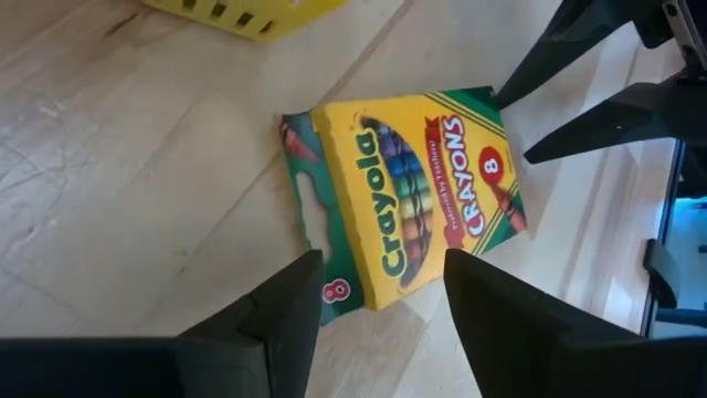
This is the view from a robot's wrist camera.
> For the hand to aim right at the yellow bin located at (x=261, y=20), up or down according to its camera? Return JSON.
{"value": "up"}
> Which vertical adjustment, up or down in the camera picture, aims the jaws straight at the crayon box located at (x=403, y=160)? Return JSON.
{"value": "up"}
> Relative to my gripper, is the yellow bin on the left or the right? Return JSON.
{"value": "left"}
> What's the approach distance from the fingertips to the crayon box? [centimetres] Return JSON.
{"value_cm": 3.1}
